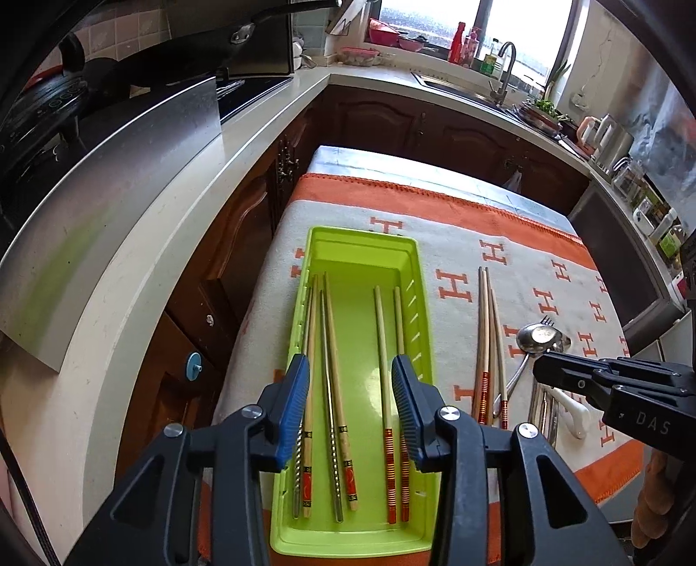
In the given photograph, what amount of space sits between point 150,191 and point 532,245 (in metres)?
0.57

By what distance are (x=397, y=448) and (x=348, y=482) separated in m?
0.05

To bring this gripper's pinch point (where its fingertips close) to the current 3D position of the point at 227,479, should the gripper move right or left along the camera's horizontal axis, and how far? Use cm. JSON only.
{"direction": "left", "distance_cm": 2.9}

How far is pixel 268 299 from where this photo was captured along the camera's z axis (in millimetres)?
274

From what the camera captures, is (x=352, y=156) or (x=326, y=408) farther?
(x=352, y=156)

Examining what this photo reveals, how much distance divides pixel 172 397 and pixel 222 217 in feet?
0.75

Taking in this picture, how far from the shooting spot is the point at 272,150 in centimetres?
41.9

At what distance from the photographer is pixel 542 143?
656 mm

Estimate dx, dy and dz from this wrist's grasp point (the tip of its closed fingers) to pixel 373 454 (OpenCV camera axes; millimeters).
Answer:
(23, 101, 70)

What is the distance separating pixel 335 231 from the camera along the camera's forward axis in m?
0.28

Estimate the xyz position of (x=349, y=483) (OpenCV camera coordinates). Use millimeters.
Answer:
(3, 152, 178)

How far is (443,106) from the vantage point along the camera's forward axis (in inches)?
25.85

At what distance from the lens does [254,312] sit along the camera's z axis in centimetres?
26.7

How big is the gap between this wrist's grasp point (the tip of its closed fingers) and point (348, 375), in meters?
0.11

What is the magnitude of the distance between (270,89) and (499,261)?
0.56 metres

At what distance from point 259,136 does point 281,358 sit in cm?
28.2

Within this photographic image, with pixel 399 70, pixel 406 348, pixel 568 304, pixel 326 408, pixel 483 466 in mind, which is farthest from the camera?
pixel 399 70

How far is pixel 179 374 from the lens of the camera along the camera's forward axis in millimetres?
251

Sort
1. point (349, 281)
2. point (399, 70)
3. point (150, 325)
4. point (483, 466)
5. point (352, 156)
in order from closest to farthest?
1. point (483, 466)
2. point (150, 325)
3. point (349, 281)
4. point (352, 156)
5. point (399, 70)

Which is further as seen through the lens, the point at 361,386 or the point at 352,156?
the point at 352,156

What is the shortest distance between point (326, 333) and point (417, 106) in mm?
808

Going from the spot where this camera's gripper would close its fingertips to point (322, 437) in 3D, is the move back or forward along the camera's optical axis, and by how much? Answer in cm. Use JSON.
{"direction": "forward", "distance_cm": 7.2}

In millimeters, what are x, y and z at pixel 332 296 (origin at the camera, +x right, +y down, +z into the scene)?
(-15, 1, 282)

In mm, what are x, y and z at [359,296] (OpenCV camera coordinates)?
(14, 1, 288)

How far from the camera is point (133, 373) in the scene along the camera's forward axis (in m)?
0.15

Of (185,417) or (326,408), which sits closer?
(326,408)

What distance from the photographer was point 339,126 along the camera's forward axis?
2.544ft
